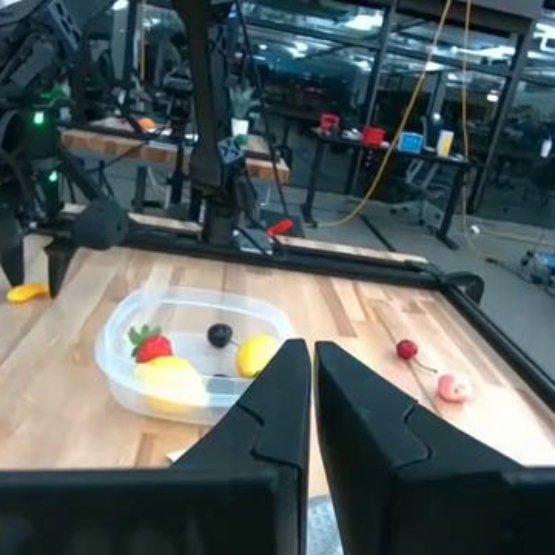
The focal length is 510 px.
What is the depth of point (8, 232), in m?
0.483
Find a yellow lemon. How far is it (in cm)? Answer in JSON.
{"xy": [176, 393], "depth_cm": 37.9}
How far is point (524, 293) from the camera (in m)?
3.558
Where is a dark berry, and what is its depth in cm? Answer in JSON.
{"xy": [221, 332], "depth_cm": 51.2}
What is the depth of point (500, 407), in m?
0.514
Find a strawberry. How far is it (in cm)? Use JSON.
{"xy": [151, 346], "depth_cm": 42.9}
